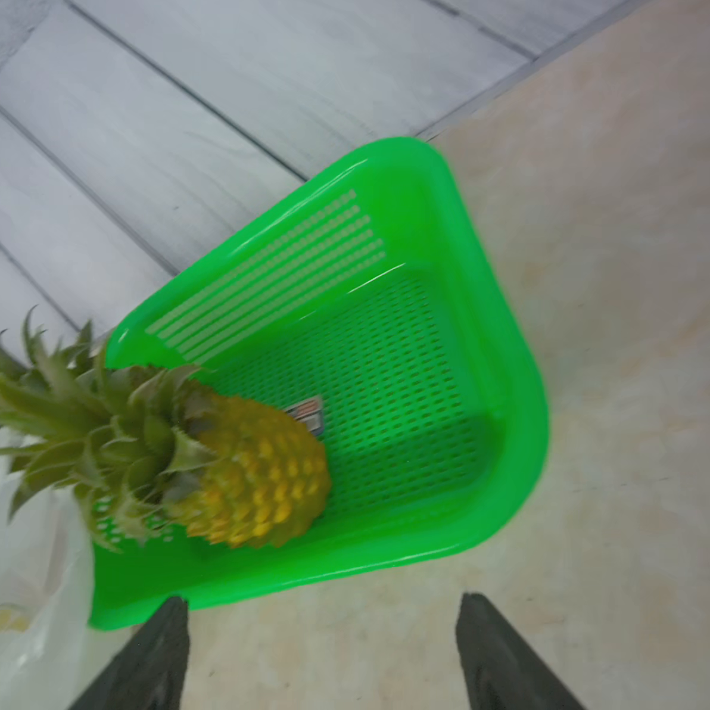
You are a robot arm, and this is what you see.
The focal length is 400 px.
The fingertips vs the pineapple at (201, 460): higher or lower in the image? lower
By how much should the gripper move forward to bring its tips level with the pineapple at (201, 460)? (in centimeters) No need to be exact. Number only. 10
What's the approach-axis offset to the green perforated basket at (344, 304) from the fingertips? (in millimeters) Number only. 296
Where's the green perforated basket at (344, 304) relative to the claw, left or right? right
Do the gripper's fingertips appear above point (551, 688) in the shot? yes
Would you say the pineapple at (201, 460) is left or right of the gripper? left
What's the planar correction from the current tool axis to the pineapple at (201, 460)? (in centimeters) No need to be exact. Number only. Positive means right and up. [-7, -4]
